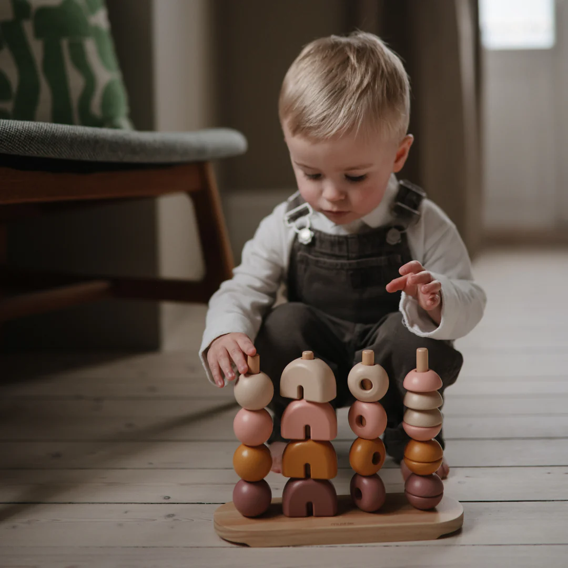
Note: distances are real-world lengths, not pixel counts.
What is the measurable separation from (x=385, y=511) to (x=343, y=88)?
43cm

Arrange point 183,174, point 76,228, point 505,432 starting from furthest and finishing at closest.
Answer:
point 76,228
point 183,174
point 505,432

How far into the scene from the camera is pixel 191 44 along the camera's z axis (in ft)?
5.82

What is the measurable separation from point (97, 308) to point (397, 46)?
1.47 metres

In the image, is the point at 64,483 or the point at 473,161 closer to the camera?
the point at 64,483

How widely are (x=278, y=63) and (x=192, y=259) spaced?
0.83 m

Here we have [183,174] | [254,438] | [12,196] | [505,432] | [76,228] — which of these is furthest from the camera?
[76,228]

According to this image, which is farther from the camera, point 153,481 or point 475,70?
point 475,70

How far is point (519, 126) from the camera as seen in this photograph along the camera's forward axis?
331 centimetres

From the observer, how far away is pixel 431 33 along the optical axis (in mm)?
2232

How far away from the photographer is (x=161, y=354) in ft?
4.42

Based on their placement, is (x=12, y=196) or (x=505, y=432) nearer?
(x=12, y=196)

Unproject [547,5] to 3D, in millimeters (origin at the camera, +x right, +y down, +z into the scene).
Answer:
(1279, -1351, 3205)

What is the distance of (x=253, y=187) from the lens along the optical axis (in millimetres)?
2330

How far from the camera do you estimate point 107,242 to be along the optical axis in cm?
138

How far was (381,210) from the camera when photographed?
0.80 meters

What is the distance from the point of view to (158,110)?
137 cm

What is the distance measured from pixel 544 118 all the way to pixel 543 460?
2.87 meters

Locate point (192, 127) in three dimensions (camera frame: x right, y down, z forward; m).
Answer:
(-0.25, -0.42, 1.76)

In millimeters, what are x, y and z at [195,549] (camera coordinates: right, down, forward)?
(-82, 247, 615)

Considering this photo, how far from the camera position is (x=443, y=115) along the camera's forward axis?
2.30m

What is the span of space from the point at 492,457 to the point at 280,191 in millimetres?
1570

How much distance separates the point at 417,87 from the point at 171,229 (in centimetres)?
119
